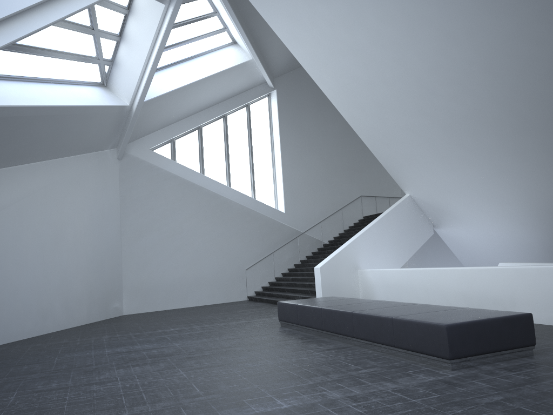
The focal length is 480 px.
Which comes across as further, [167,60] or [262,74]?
[262,74]

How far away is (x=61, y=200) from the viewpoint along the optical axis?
13965 millimetres

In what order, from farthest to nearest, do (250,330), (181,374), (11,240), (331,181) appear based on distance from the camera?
1. (331,181)
2. (11,240)
3. (250,330)
4. (181,374)

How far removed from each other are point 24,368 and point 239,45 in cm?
1527

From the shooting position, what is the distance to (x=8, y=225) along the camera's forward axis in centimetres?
1177

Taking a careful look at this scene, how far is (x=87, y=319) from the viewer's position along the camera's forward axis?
48.3ft

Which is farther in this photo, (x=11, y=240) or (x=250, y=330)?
(x=11, y=240)

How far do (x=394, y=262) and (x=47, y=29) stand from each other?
41.5 ft

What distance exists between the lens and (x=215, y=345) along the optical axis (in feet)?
29.9

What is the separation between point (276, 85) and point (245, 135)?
2.94 meters

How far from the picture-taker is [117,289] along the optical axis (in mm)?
16675

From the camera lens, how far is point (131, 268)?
17278 millimetres

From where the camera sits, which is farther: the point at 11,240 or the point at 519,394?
the point at 11,240

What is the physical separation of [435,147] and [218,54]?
31.9 ft

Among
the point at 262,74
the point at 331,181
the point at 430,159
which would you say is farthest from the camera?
the point at 331,181

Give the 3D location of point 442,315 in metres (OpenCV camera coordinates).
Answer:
(2.37, 1.55, 6.84)

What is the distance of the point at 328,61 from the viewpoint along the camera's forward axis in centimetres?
1350

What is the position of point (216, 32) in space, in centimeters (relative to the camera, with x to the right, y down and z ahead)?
(-228, -665, 1817)

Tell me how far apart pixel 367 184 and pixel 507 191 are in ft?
41.3

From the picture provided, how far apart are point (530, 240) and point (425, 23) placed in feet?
28.0

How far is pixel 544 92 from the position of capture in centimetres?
903

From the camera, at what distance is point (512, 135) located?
35.6 feet

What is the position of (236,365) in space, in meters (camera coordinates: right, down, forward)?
(-0.59, 2.36, 7.17)
